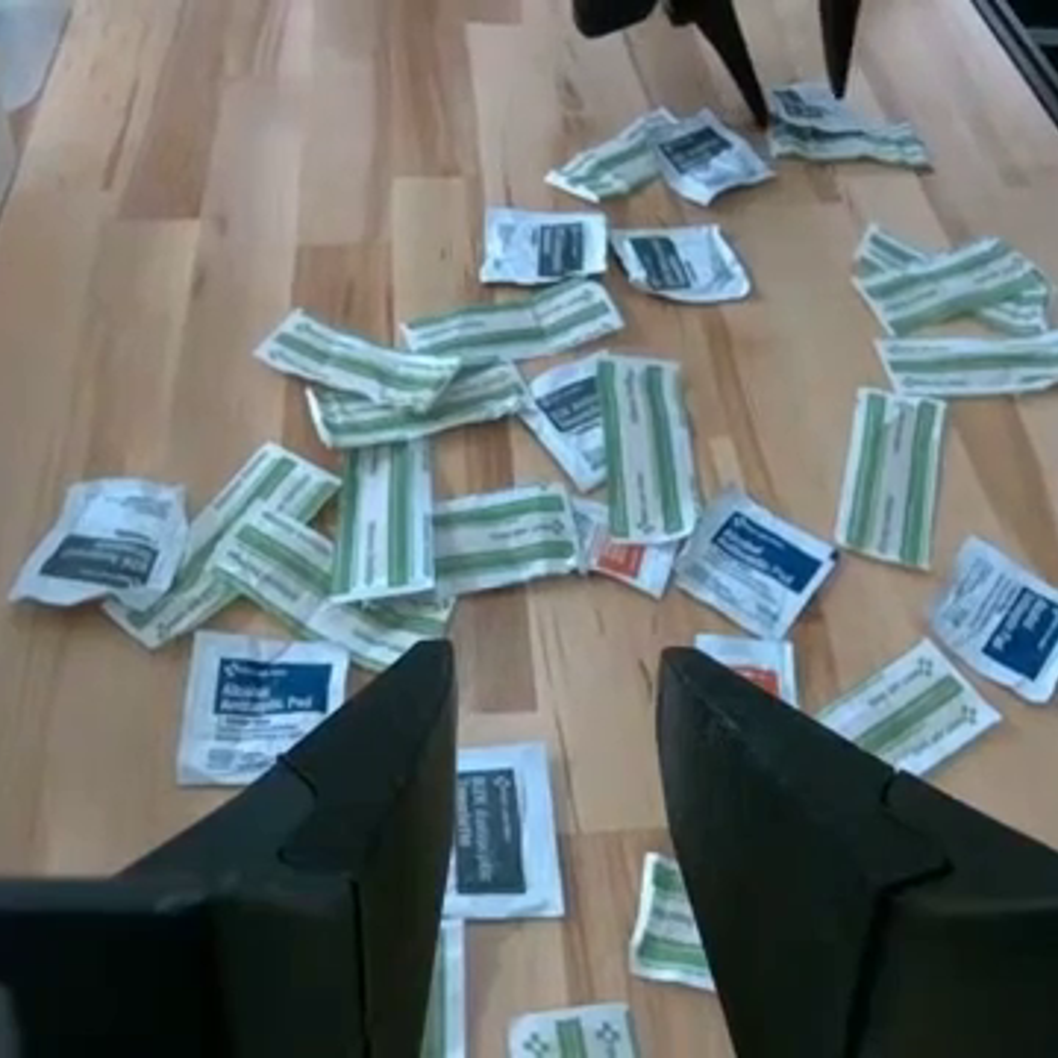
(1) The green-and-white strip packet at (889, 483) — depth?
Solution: 363 millimeters
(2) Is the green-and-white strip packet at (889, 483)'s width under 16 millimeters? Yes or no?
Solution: No
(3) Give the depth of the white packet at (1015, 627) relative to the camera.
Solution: 329 millimeters
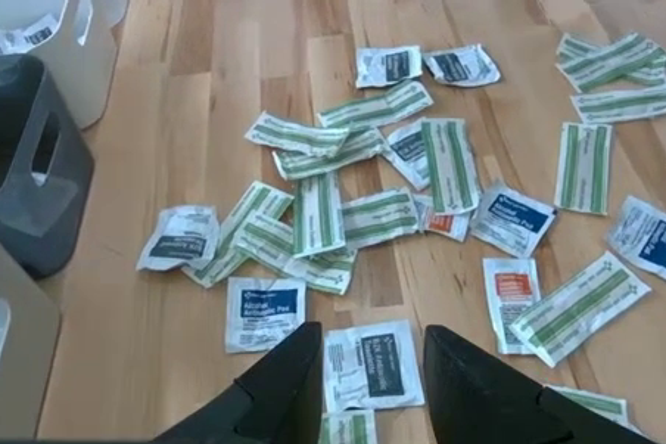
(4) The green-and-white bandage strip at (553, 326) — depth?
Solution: 282 millimeters
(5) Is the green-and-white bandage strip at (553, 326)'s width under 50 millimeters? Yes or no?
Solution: Yes
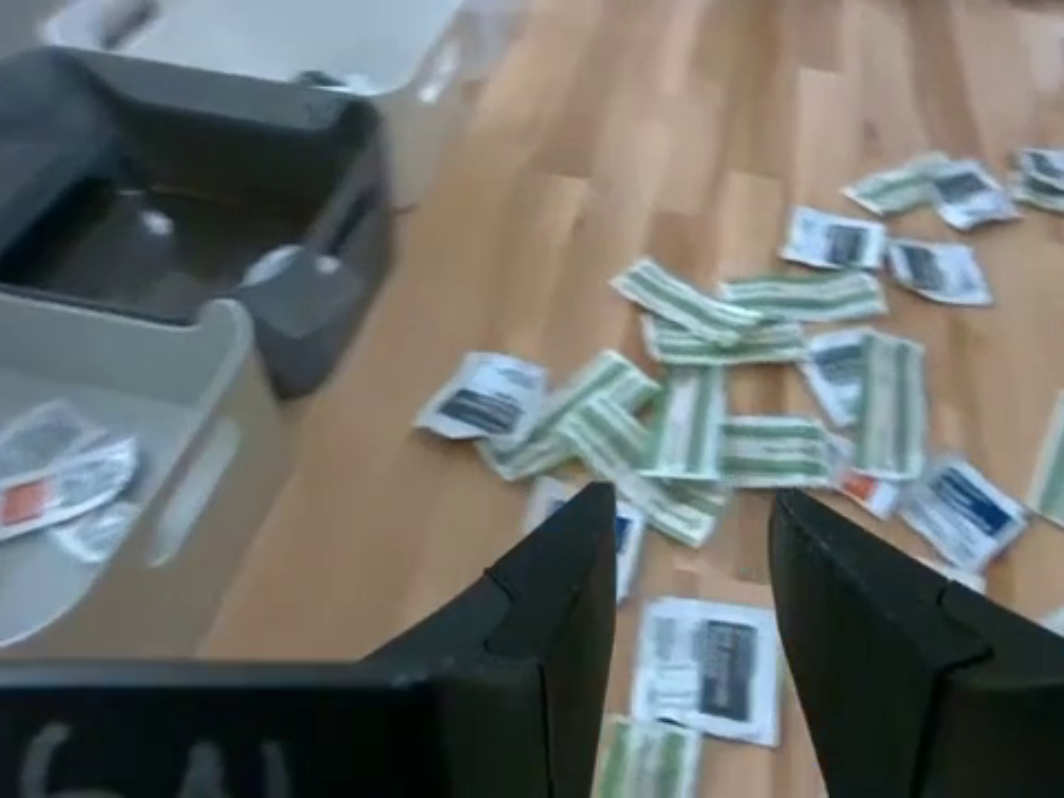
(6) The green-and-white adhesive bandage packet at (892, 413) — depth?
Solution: 357 millimeters
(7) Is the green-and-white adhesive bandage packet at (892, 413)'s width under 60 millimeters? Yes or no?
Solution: Yes
